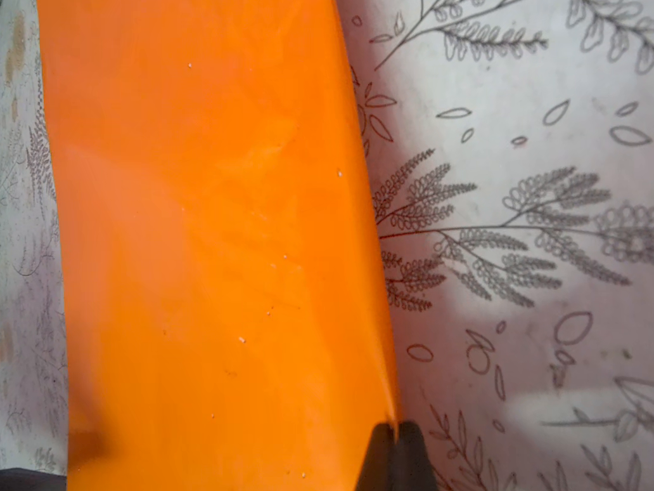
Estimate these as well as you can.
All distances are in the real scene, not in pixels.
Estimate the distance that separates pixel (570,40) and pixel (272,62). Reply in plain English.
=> About 8 centimeters, straight-line.
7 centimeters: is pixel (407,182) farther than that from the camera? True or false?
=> True
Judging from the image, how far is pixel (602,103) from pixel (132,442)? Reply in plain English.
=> My estimate is 24 centimeters.
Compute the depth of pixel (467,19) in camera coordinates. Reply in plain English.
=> Pixel (467,19) sits about 9 centimeters away.
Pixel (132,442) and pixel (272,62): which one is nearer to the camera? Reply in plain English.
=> Pixel (272,62) is the nearer one.
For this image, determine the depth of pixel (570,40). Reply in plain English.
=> 7 centimeters from the camera.
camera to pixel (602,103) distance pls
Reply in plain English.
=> Roughly 7 centimeters.
